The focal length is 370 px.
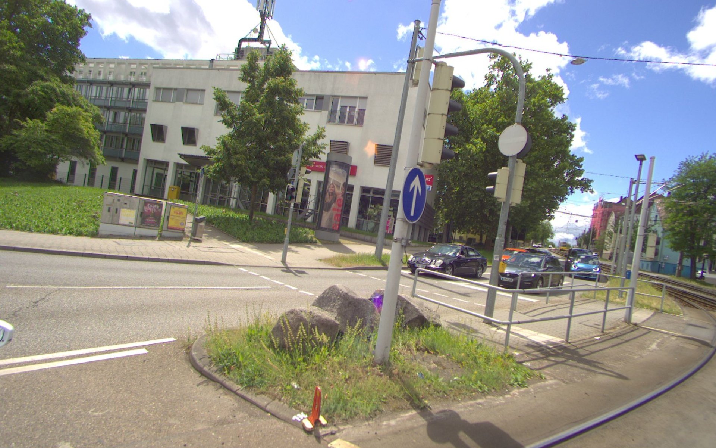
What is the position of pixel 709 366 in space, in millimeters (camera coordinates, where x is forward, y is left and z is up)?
(5894, -5601, -2046)

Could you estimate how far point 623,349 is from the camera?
21.0ft

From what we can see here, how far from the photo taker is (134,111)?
46064mm

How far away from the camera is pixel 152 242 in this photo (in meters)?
13.3

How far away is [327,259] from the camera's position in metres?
15.3

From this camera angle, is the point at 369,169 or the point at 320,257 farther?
the point at 369,169

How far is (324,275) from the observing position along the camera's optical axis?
1167 cm

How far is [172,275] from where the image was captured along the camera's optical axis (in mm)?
8624

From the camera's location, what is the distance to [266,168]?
19701 mm

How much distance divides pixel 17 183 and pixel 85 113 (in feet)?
26.2

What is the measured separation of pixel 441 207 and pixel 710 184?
31.2 metres

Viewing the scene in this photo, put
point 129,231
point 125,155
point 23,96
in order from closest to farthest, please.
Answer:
point 129,231 < point 23,96 < point 125,155

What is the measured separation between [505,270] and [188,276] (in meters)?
7.10

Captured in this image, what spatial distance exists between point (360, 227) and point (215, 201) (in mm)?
14688

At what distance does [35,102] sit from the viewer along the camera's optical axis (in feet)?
91.6

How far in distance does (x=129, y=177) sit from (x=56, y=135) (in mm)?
18593

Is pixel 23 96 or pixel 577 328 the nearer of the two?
pixel 577 328

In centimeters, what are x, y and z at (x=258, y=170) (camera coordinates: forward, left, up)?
(1926, 528, 318)

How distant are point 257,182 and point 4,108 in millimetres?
23925

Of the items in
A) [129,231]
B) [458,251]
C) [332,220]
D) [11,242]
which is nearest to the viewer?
[11,242]

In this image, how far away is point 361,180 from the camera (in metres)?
28.6

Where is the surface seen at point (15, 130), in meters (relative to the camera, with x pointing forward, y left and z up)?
(28.12, 26.32, 7.59)

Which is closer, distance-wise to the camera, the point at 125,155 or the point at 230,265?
the point at 230,265
